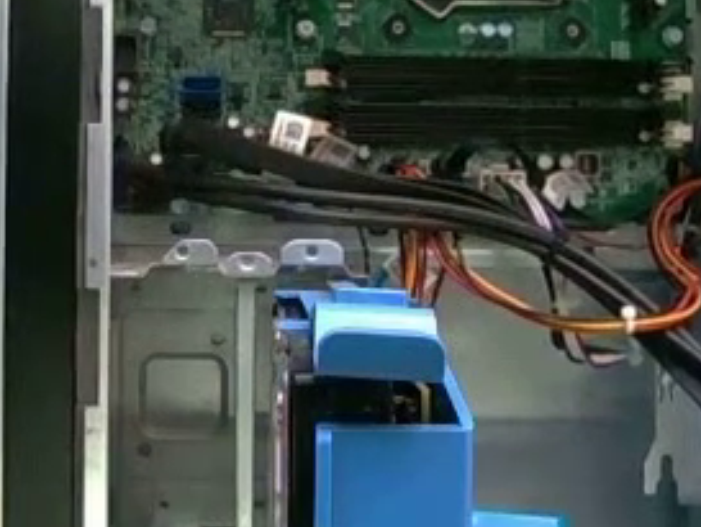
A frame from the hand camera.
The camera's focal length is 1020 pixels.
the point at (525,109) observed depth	426 millimetres
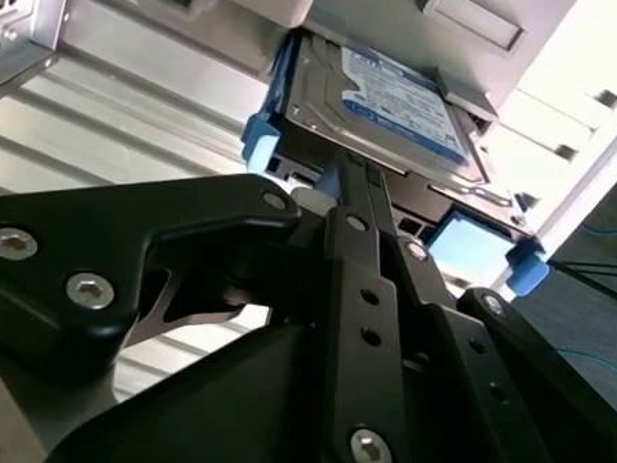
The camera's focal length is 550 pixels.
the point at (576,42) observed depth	308 millimetres
